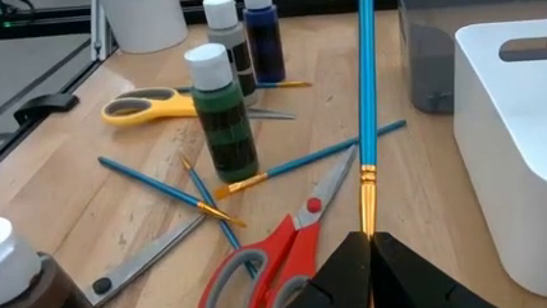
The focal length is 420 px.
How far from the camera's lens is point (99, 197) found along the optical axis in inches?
13.07

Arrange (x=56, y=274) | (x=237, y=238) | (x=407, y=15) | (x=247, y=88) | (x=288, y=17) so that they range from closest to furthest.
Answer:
(x=56, y=274) < (x=237, y=238) < (x=407, y=15) < (x=247, y=88) < (x=288, y=17)

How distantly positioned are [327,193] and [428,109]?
136 millimetres

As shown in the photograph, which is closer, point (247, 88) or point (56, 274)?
point (56, 274)

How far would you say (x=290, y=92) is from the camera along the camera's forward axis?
42.8cm

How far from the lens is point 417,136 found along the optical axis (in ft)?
1.10

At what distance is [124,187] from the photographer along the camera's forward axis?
33.8 cm

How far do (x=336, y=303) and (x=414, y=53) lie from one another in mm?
311

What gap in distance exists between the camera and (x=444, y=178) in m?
0.29

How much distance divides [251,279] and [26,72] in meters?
3.23

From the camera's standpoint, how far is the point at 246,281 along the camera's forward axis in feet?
0.79

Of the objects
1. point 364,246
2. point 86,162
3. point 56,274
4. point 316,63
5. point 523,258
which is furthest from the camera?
point 316,63

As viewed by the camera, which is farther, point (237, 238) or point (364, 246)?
point (237, 238)

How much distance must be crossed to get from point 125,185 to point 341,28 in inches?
14.00

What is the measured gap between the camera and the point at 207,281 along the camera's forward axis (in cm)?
24.8

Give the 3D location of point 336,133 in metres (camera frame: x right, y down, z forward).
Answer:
(0.056, -0.018, 0.355)

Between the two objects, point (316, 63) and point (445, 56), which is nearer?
point (445, 56)

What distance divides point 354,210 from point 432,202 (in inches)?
2.12

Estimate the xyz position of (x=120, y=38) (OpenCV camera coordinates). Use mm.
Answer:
(-196, -149, 572)

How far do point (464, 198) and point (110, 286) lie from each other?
0.23 meters

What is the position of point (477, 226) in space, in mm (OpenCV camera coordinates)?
(130, 46, 246)

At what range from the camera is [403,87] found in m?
0.40

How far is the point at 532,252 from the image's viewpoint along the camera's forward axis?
18.7 centimetres
